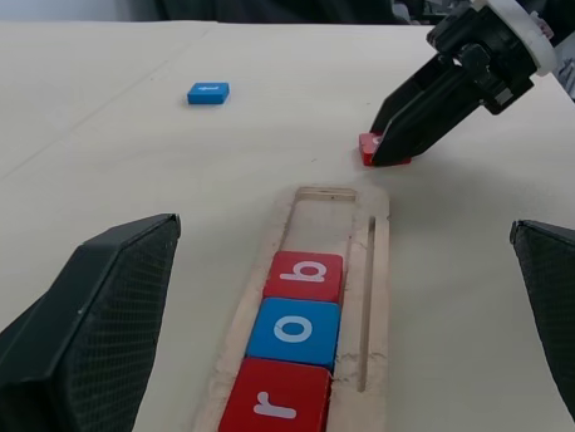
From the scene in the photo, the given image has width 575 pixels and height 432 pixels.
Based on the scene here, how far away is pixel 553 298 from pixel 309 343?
0.100m

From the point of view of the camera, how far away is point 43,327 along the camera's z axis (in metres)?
0.063

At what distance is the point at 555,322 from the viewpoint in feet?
0.273

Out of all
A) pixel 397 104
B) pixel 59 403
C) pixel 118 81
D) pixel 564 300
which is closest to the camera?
pixel 59 403

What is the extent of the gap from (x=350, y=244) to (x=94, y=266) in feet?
0.560

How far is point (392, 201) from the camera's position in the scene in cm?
27.0

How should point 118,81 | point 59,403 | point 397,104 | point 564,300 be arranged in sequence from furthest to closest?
point 118,81
point 397,104
point 564,300
point 59,403

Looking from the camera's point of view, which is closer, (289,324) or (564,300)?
(564,300)

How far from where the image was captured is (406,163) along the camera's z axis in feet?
0.991

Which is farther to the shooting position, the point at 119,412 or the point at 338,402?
the point at 338,402

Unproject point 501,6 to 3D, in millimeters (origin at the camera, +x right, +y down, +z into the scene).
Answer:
(106, -104, 237)

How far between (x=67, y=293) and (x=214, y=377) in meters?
0.111

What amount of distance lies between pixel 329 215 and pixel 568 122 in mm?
217

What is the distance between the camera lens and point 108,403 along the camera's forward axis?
0.229 ft

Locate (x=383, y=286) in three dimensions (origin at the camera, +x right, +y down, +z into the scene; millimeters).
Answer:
(40, 29, 204)

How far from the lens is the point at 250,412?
0.150 meters

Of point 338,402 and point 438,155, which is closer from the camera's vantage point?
point 338,402

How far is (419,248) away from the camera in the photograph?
237 millimetres

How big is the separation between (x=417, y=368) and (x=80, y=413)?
140mm

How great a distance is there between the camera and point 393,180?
288 mm

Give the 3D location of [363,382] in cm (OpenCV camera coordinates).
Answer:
(2.5, 5.5, 16.5)

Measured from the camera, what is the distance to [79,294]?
67 millimetres
